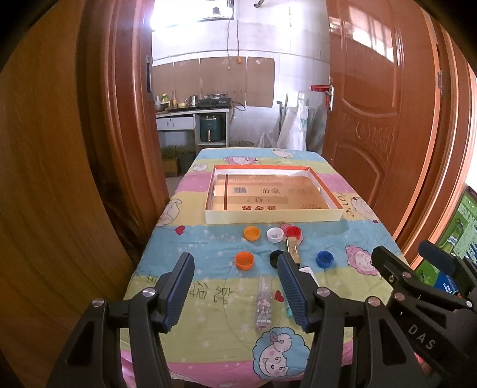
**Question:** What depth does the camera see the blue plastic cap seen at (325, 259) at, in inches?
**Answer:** 11.2 inches

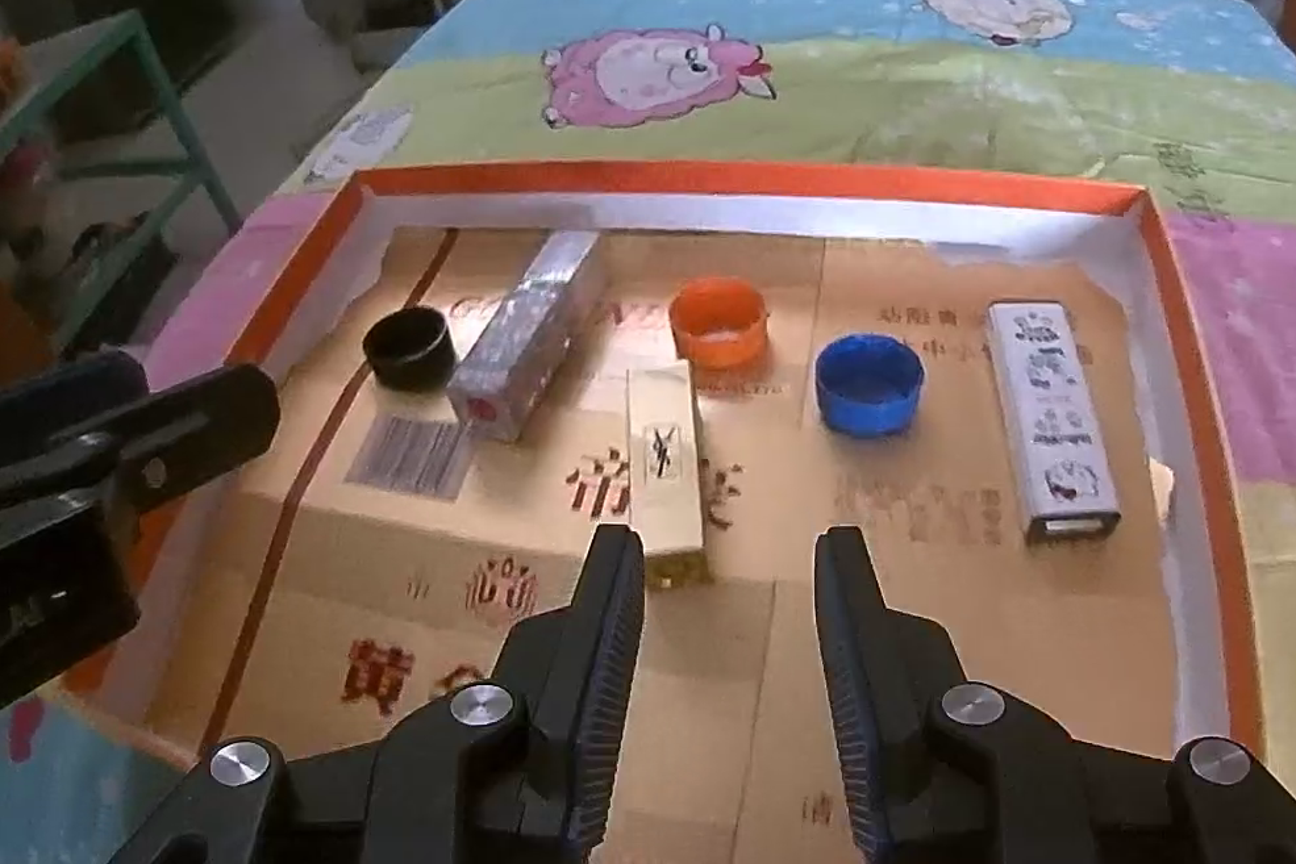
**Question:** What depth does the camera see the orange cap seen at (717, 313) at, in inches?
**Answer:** 10.1 inches

